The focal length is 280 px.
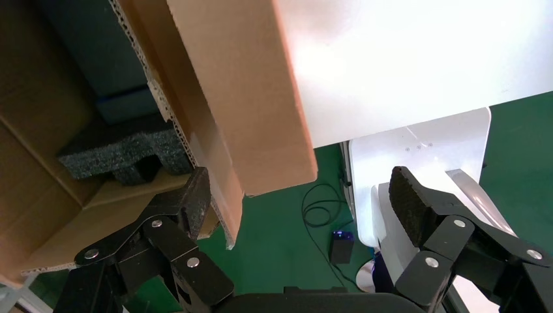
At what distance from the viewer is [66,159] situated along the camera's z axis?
39.1cm

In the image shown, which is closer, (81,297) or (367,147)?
(81,297)

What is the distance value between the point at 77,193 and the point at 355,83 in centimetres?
43.8

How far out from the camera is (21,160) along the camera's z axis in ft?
1.181

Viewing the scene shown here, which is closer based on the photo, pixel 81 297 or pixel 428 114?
pixel 81 297

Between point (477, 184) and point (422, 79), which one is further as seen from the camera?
point (477, 184)

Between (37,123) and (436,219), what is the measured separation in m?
0.480

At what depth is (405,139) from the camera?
2.796 feet

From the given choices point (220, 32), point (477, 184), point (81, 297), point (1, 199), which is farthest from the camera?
point (477, 184)

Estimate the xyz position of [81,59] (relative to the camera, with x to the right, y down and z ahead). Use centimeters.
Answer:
(-28.3, -14.6, 40.7)

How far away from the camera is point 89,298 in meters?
0.077

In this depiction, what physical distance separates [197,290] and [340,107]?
378 millimetres

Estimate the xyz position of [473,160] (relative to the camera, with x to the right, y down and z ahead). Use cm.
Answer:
(61.4, 0.3, 88.3)

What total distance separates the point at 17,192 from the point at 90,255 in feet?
1.196

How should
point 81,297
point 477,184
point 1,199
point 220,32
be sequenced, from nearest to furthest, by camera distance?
point 81,297 < point 220,32 < point 1,199 < point 477,184

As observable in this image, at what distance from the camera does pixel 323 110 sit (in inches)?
16.60

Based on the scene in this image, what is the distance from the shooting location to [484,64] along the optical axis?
0.385 metres

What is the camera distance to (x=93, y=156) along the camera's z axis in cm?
39.2

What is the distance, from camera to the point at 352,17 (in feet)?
1.168

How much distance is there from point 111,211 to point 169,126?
0.146m

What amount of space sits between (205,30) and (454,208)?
14.4 cm

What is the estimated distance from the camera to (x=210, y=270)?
85 millimetres

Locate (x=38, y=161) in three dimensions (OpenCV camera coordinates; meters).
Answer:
(-0.322, 0.002, 0.379)
